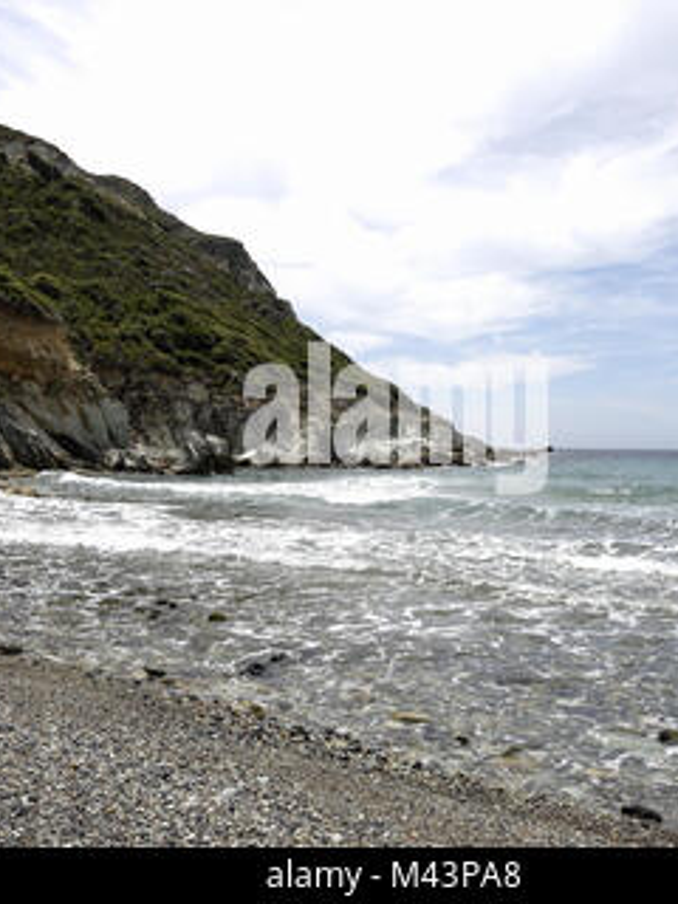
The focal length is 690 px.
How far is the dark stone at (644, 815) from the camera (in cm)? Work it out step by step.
Edge pixels: (620, 807), (663, 819)
Real span ~ 38.9 cm
Apparent span = sqrt((663 - 620)**2 + (819 - 807)**2) = 45 px
Depth = focal length * real span / apparent span = 690 * 38.9 / 45 = 596.5 cm
